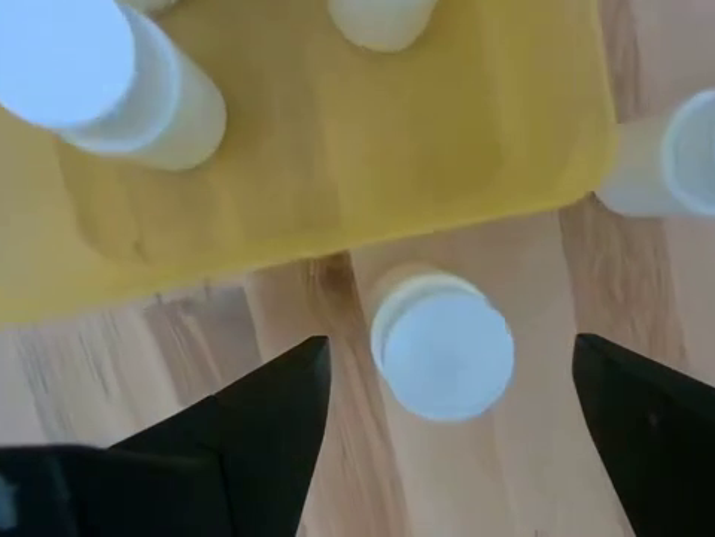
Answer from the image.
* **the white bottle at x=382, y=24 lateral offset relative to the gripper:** 2.1 centimeters to the left.
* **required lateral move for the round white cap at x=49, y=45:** Left.
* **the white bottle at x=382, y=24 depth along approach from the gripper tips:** 8.0 centimeters.
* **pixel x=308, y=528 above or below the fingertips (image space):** Below.
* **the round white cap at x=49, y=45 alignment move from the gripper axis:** 9.3 centimeters to the left and 6.7 centimeters up.
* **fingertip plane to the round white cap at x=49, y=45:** 2.3 centimeters.
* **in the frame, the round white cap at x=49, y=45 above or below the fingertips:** Above.
